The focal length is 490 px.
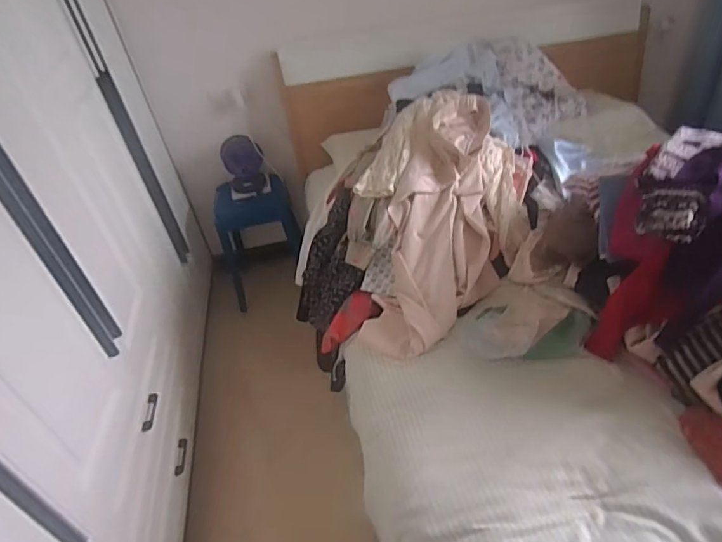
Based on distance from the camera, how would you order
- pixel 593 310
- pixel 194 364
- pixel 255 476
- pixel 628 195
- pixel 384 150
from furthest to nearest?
pixel 255 476 → pixel 194 364 → pixel 384 150 → pixel 593 310 → pixel 628 195

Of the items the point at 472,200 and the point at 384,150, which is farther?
the point at 384,150

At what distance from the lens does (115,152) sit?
5.107ft

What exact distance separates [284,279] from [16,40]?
123.6 centimetres

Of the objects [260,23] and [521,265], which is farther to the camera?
[260,23]

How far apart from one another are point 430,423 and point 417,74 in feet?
4.374

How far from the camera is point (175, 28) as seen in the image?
195.5 cm

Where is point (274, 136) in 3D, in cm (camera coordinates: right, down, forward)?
(-34.4, -55.8, 204.4)

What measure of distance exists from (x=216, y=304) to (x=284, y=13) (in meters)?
1.321

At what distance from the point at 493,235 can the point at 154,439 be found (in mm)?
1065

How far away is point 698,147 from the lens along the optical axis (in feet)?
3.216

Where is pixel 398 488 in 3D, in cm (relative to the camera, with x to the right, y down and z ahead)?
(7.9, 41.9, 96.8)

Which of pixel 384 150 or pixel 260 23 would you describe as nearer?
pixel 384 150

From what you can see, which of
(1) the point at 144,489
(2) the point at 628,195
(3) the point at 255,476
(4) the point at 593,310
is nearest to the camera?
(2) the point at 628,195

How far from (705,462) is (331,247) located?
1.060 metres

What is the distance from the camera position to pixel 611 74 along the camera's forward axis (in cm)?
207.6

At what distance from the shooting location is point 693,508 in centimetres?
80.2

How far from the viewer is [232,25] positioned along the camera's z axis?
2.064 m

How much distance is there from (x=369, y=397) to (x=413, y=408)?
133 millimetres

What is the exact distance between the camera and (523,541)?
81.4 cm

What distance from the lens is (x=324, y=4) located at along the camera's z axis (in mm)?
2255

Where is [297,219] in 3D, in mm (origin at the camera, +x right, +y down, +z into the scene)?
(-257, -228, 2136)

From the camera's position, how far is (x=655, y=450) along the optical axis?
88.5 cm
